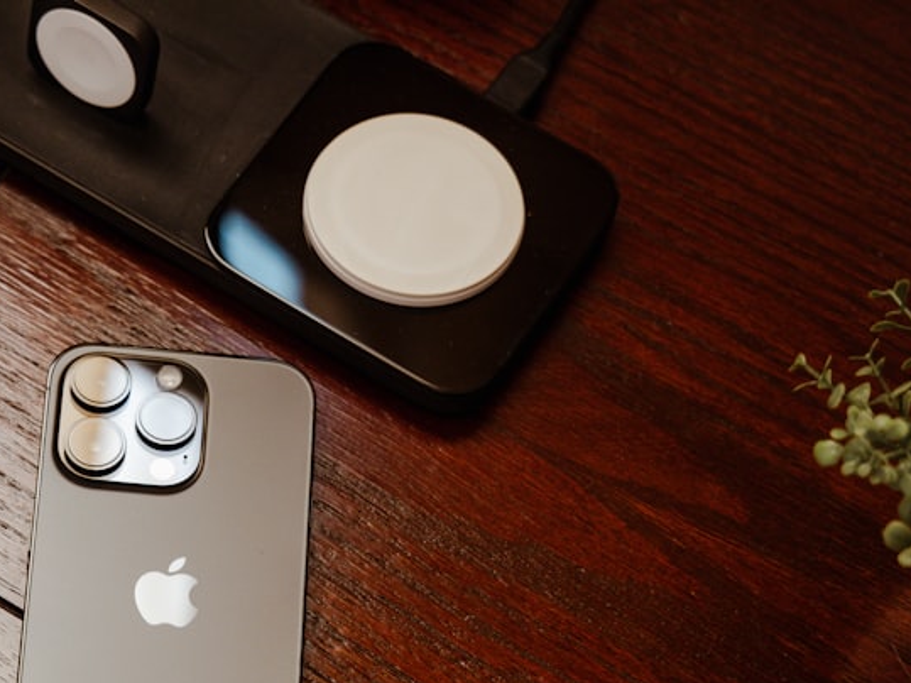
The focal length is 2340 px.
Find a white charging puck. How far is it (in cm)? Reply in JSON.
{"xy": [414, 210], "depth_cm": 63.9}
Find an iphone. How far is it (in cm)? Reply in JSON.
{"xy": [163, 609], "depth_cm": 60.1}
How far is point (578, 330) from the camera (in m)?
0.645
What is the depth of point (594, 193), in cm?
65.0
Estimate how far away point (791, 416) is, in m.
0.637
